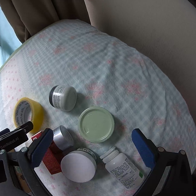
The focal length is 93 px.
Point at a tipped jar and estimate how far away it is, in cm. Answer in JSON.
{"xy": [63, 98], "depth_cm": 17.7}
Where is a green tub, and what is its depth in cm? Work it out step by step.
Position in the image: (96, 126)
Endpoints: (96, 106), (96, 143)
Span in pixels = 143 - 106 = 37 px
Physical span ≈ 7.1 cm
Depth = focal length · physical span / span in pixels = 93 · 7.1 / 37 = 17.8 cm
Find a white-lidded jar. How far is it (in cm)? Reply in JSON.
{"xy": [79, 166], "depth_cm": 14.1}
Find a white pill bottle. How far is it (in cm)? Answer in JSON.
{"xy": [123, 166], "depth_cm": 13.7}
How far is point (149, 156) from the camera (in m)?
0.063
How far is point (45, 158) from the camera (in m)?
0.160
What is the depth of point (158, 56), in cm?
29.9
